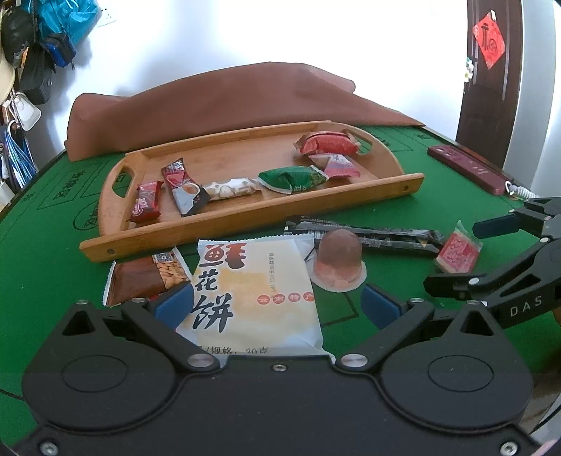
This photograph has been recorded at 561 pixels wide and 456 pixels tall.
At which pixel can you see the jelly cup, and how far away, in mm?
[338, 261], 192 mm

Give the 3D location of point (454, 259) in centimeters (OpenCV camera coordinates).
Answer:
(15.9, 3.1, 19.7)

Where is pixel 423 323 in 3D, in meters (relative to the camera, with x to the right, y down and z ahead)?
(0.051, 0.034, 0.077)

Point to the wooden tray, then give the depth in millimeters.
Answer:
(245, 225), 246 millimeters

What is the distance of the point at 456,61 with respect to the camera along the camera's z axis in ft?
3.069

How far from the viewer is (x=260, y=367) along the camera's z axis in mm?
60

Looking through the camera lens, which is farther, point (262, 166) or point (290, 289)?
point (262, 166)

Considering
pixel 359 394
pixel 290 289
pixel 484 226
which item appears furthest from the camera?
pixel 484 226

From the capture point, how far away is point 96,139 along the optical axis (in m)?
0.466

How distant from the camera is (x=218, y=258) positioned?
186 mm

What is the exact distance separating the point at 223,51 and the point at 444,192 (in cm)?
91.9

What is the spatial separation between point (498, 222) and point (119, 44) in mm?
1231

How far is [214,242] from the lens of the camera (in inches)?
7.96

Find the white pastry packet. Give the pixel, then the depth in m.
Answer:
(252, 291), 0.164 m

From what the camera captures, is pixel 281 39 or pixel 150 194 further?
pixel 281 39

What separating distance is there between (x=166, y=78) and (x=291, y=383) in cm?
109.7

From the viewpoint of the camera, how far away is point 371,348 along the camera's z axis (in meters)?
0.065

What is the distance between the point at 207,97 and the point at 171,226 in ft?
1.324

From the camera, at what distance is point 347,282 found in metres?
0.195

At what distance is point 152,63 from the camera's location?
800 mm

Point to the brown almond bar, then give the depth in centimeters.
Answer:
(147,277), 18.8 centimeters
